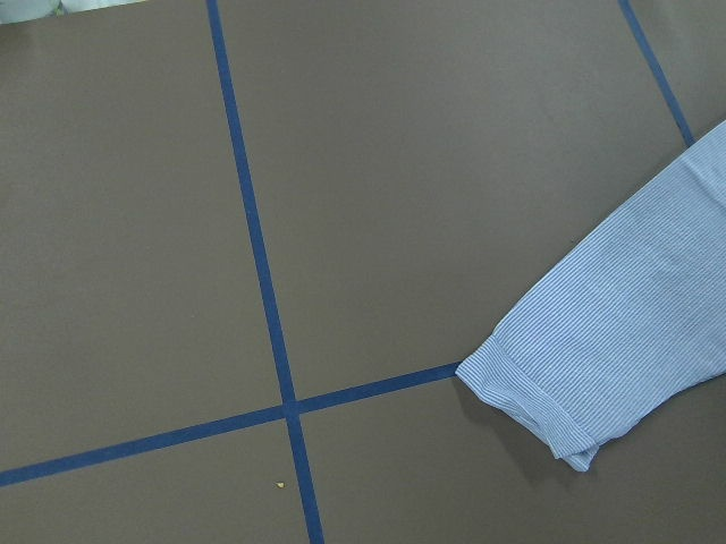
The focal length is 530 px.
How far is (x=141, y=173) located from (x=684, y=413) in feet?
1.577

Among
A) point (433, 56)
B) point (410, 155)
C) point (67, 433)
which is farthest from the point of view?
point (433, 56)

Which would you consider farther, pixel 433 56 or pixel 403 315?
pixel 433 56

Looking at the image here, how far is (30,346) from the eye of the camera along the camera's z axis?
1.315ft

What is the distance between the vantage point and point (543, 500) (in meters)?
0.388

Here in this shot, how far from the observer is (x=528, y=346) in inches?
16.43

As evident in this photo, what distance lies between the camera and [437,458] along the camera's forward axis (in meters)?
0.393

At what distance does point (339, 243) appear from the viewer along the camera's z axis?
437 mm

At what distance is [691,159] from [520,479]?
1.048ft

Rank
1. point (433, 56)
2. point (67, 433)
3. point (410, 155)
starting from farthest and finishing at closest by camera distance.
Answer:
1. point (433, 56)
2. point (410, 155)
3. point (67, 433)

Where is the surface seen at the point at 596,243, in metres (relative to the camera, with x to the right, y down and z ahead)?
(0.195, -0.027, 0.442)

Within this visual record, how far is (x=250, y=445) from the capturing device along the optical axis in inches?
15.28

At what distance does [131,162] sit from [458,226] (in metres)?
0.284

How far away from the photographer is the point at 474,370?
402mm

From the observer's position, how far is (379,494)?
0.383m

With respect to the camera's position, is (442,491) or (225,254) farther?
(225,254)

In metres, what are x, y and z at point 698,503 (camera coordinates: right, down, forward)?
(0.250, 0.171, 0.392)

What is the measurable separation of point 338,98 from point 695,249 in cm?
33.7

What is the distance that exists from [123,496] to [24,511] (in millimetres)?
68

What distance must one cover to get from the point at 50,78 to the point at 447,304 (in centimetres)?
40.2

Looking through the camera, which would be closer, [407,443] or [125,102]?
[407,443]

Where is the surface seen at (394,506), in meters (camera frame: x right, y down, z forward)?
(0.022, 0.167, 0.382)

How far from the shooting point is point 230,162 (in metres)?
0.453
